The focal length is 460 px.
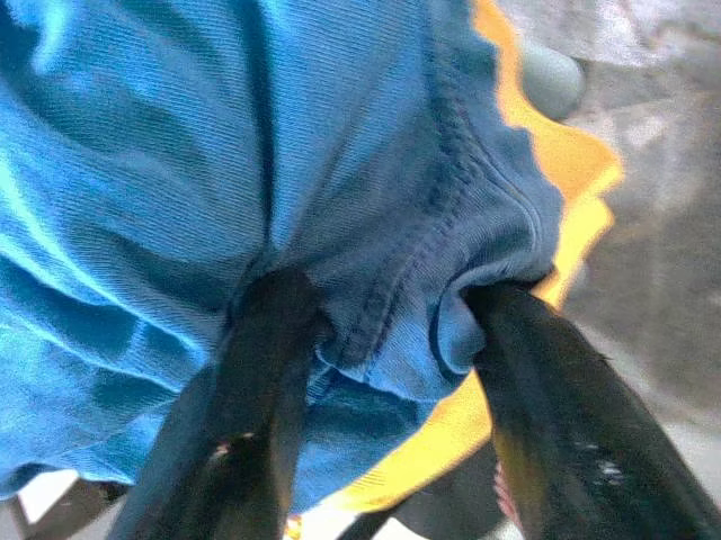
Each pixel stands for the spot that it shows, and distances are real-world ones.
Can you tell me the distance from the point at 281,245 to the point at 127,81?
0.123ft

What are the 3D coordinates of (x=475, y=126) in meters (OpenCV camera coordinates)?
(0.024, -0.031, 0.097)

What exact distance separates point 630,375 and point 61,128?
2.363 ft

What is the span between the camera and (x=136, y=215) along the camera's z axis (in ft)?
0.231

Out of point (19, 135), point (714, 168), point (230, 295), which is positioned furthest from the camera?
point (714, 168)

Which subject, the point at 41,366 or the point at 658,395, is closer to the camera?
the point at 41,366

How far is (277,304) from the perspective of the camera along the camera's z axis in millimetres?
82

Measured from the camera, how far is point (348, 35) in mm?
75

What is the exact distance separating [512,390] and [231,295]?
0.053 meters

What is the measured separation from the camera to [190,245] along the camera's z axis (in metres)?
0.076

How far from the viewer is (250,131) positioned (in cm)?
7.7

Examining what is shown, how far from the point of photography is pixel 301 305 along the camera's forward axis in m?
0.085

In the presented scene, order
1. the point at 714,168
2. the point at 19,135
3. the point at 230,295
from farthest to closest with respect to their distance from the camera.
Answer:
the point at 714,168, the point at 230,295, the point at 19,135

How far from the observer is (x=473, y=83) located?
3.78 inches

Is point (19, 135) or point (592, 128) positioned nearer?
point (19, 135)

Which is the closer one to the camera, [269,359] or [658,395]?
[269,359]

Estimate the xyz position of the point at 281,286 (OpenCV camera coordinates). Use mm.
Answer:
(-16, 3, 88)

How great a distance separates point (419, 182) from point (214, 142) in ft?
0.143

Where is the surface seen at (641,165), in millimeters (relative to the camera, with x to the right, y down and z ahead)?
(364, -139, 587)

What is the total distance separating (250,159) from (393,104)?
0.100 ft

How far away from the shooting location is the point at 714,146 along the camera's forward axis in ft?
1.787

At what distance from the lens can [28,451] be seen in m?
0.098

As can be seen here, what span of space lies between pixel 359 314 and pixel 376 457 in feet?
0.126
